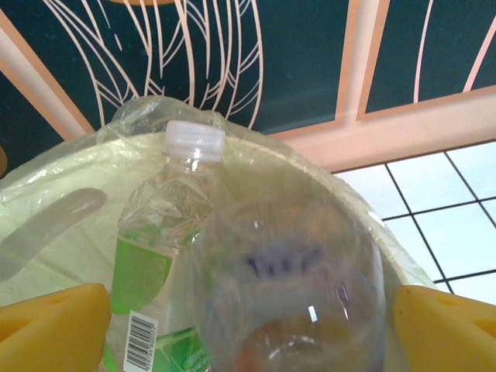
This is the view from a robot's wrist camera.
If y coordinates were measured upward from the bottom edge of the photo, which of the white cap at x=188, y=139 or the bottle at x=152, y=336 would have the larger y? Format: JSON
=> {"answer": "the white cap"}
In a horizontally flipped print of this photo, which half, left or right, should you tell a friend to check for the bottle at x=152, y=336? Format: JSON
=> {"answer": "right"}
